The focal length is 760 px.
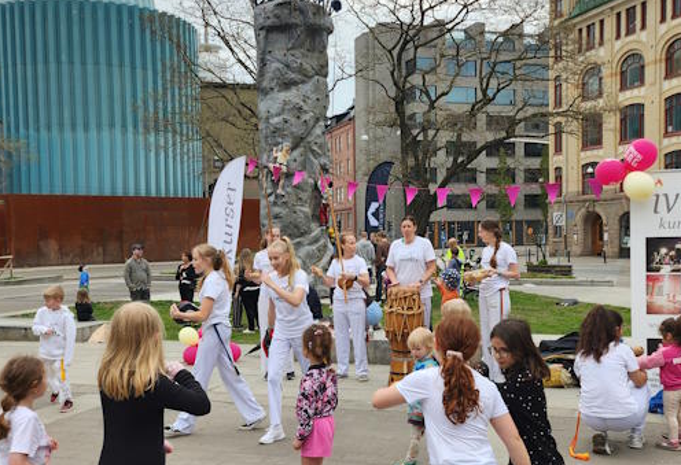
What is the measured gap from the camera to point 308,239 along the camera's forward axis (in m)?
18.3

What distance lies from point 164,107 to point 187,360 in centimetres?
3229

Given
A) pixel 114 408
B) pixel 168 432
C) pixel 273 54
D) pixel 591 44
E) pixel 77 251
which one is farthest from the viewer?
pixel 591 44

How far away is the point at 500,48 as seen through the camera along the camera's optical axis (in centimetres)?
3024

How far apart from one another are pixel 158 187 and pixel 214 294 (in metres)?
43.7

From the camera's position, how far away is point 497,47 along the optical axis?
31359 mm

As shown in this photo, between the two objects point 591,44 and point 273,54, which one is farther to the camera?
point 591,44

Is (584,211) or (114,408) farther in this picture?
(584,211)

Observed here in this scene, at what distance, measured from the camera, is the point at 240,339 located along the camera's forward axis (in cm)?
1404

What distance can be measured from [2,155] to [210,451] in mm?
41400

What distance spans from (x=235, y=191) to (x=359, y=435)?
518 centimetres

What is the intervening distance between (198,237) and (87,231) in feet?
19.6

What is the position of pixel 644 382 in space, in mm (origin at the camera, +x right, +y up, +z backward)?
(2578, -1268, -6293)

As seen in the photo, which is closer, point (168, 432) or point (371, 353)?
point (168, 432)

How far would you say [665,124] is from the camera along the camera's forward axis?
158 ft

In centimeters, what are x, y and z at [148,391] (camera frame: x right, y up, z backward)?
(-87, -72, -344)

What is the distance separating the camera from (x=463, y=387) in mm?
3442

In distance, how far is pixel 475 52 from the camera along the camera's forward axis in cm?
2956

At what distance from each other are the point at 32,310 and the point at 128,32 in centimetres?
3079

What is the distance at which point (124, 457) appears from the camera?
3405mm

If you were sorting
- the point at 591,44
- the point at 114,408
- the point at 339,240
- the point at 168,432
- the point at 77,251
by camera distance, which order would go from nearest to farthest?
1. the point at 114,408
2. the point at 168,432
3. the point at 339,240
4. the point at 77,251
5. the point at 591,44

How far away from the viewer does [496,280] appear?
9620 mm

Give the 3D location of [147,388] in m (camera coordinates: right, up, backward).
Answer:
(-0.87, -0.71, -3.44)
